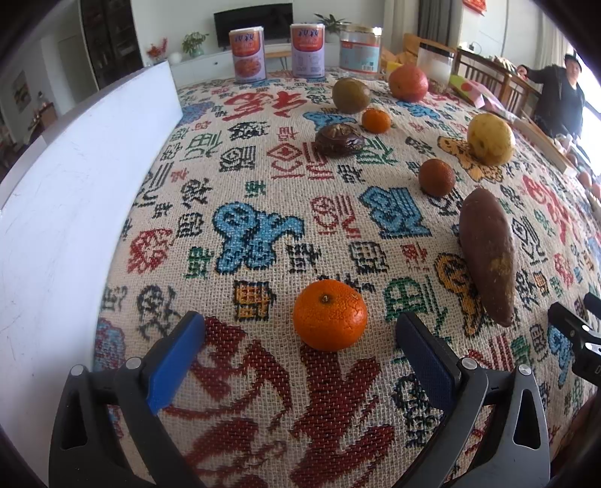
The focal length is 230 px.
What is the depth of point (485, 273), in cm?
9.9
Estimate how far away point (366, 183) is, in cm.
17.0
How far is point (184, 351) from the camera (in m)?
0.084
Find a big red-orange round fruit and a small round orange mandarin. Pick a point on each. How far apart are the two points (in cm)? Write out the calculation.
Big red-orange round fruit: pixel (408, 83), depth ≈ 25.7 cm
Small round orange mandarin: pixel (329, 314), depth ≈ 8.9 cm
Difference across the image ≈ 32.0 cm
Depth difference = 25.7 - 8.9 = 16.8 cm
Straight-line distance = sqrt(difference across the image^2 + depth difference^2) = sqrt(32.0^2 + 16.8^2) = 36.1 cm
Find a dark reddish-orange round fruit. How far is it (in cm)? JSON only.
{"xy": [437, 177], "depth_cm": 14.6}
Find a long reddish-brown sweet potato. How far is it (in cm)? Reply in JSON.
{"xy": [487, 255], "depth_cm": 9.8}
